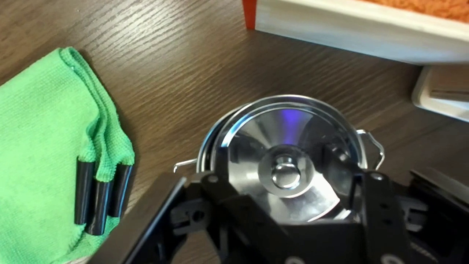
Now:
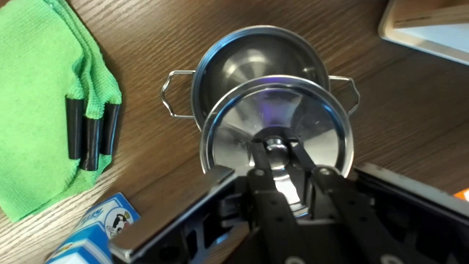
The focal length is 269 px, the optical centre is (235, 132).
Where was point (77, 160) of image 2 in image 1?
[83, 225]
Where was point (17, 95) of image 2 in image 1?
[30, 153]
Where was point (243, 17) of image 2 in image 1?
[264, 81]
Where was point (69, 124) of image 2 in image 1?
[78, 187]
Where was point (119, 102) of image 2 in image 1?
[132, 162]
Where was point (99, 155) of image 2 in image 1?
[107, 218]
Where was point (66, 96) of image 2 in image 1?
[78, 158]
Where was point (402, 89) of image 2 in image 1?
[441, 159]
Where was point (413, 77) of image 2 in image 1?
[453, 147]
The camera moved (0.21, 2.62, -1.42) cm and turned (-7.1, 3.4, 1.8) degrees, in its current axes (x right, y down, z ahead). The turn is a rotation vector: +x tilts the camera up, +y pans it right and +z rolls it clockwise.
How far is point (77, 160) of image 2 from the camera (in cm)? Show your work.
In image 1: (83, 225)
Lens distortion: small
With the camera's turn undone = (83, 225) rotated by (7.1, -3.4, -1.8) degrees = (70, 197)
Disparity in y = 197 - 160 = 37 px
Pixels from centre = 197 - 132 = 65 px
Depth = (focal length * move down - pixels from centre * move ahead) / disparity = (269 * 2.62 - 65 * (-1.42)) / 37 = (704.78 - (-92.3)) / 37 = 797.08 / 37 = 21.5 cm
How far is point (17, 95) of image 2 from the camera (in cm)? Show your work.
In image 1: (30, 153)
Lens distortion: small
With the camera's turn undone = (30, 153) rotated by (7.1, -3.4, -1.8) degrees = (5, 127)
Disparity in y = 127 - 95 = 32 px
Pixels from centre = 127 - 132 = -5 px
Depth = (focal length * move down - pixels from centre * move ahead) / disparity = (269 * 2.62 - (-5) * (-1.42)) / 32 = (704.78 - 7.1) / 32 = 697.68 / 32 = 21.8 cm
